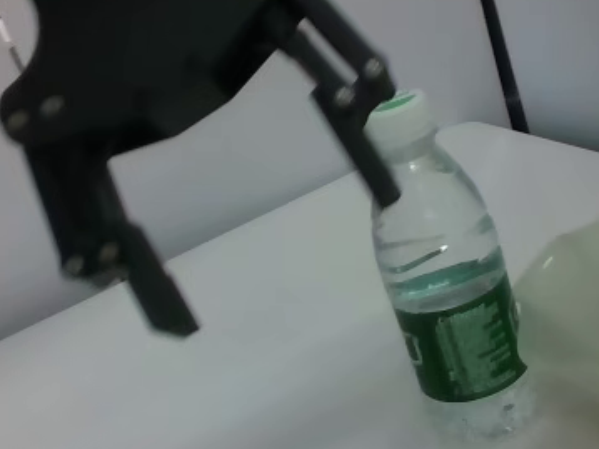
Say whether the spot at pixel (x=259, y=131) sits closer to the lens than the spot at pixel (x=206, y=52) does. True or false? false
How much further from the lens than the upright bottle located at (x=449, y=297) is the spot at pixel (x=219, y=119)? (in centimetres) 41.8
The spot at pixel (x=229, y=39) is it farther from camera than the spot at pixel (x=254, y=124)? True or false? false
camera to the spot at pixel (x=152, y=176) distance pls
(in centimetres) 88.5
